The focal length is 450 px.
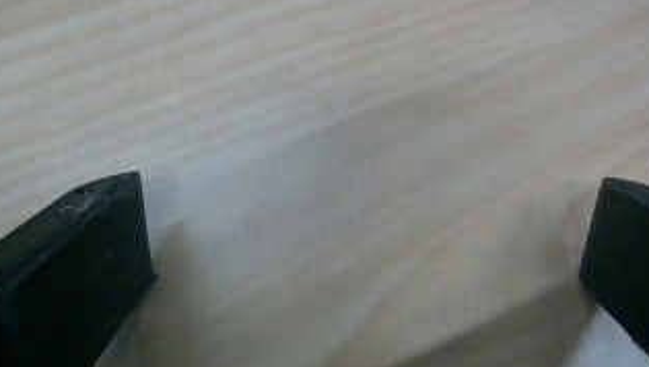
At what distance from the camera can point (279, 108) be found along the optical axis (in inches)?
4.40

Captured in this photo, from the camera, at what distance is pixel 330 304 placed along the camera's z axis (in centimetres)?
9.5

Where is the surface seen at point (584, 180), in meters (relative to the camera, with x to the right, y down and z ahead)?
(0.061, -0.001, 0.105)

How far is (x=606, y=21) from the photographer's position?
0.12 m

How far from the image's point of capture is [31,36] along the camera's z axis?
4.71 inches

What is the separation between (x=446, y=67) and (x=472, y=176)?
0.03 meters

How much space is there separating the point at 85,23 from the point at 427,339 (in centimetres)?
11.9

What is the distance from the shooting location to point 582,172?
0.347 ft

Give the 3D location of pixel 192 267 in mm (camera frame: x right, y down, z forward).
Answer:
(-29, 18, 97)

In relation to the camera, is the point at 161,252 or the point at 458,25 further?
the point at 458,25

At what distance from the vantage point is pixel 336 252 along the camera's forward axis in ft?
0.32

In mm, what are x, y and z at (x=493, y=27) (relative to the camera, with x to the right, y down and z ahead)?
(46, -43, 121)

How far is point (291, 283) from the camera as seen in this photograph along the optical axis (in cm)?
9.6

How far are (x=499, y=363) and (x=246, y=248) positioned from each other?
0.06 m

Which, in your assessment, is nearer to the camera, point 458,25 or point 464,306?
point 464,306

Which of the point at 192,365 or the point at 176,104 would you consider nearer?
the point at 192,365

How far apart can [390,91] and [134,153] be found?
65mm

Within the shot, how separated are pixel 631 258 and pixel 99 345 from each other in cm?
8.9

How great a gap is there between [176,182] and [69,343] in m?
0.05

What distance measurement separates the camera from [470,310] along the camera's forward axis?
0.09 metres

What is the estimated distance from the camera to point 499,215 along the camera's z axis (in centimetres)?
10.2
